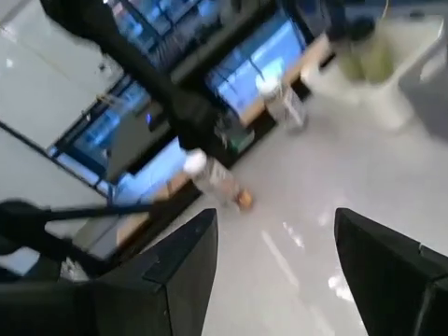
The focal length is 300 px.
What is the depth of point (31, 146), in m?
2.98
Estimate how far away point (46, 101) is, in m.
2.87
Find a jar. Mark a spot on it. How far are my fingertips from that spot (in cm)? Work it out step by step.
Where the fingertips would meet: pixel (281, 220), depth ~ 10.9 cm
Jar: pixel (213, 178), depth ~ 50.9 cm
Forward = object depth - fingertip depth = 50.9 - 10.9 = 40.0 cm
Right of the fingertips ~ -7.6 cm
Down from the fingertips ~ -0.2 cm
Total distance = sqrt(forward**2 + right**2 + down**2) = sqrt(40.0**2 + (-7.6)**2 + (-0.2)**2) = 40.7 cm
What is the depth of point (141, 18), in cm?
273.9
